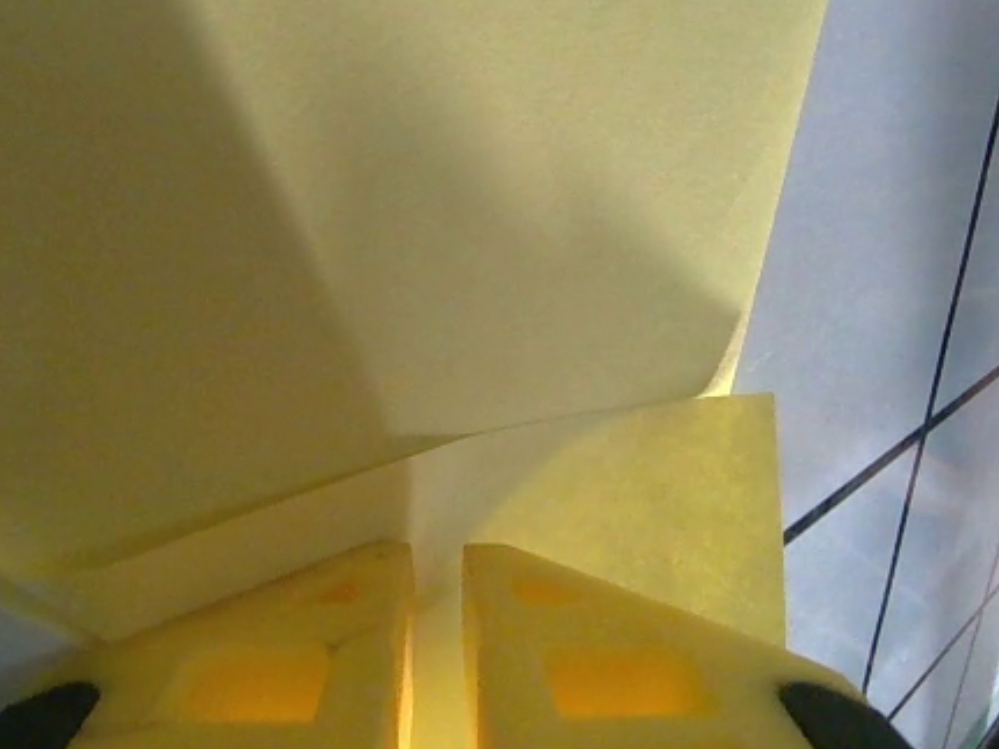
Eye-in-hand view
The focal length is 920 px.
What movement along the gripper's own three axes takes its tips to the folded sheet at pixel <376, 84>? No need to be exact. Answer in a sentence.
I can touch the folded sheet at pixel <376, 84> with my fingertips by moving 0 centimeters to the left, 5 centimeters up and 0 centimeters forward.

